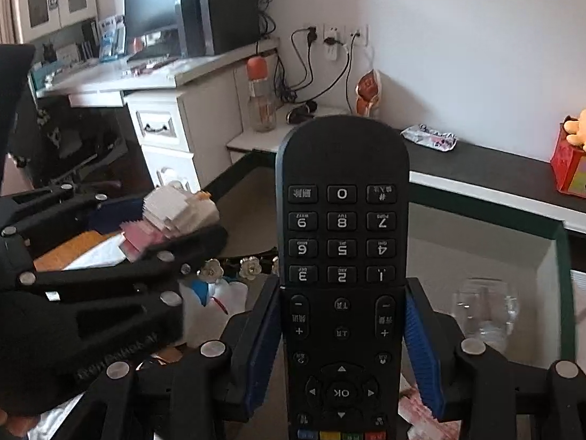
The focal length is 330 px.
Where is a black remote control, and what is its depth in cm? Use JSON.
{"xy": [341, 169], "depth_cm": 10.6}
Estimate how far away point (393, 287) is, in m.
0.103
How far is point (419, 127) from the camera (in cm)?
115.3
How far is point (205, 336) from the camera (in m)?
0.158
